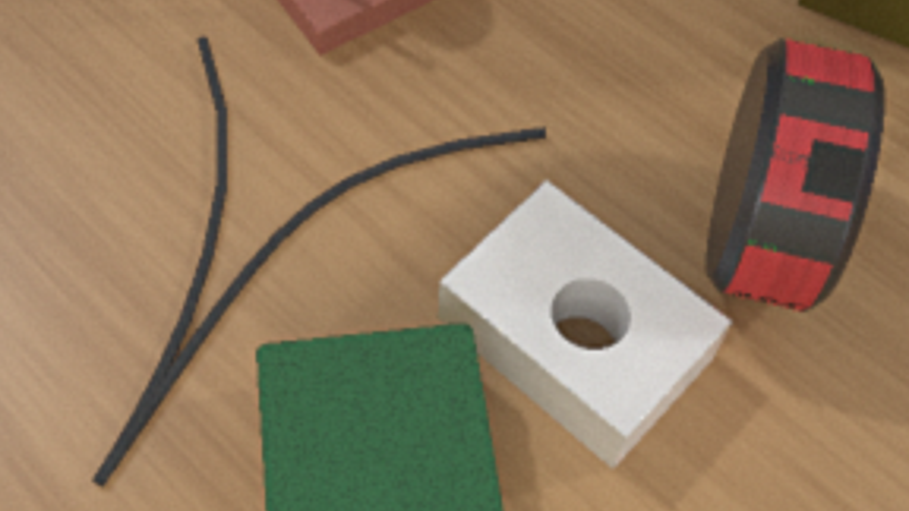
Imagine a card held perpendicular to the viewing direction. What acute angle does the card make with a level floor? About 29 degrees
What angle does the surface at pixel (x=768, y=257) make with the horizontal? About 73 degrees
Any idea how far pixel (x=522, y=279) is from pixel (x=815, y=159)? About 9.8 cm
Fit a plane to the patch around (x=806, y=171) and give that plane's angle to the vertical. About 57 degrees
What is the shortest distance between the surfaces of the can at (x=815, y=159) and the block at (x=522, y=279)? About 0.6 cm
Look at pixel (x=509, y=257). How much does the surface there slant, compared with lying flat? About 0 degrees
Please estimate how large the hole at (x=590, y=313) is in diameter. About 2.5 cm
